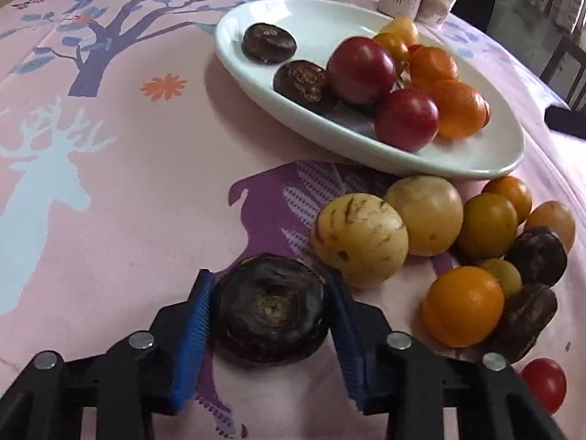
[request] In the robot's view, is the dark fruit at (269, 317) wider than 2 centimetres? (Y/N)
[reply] Y
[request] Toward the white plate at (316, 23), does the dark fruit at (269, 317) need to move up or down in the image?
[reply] up
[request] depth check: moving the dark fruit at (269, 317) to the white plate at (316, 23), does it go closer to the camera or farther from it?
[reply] farther
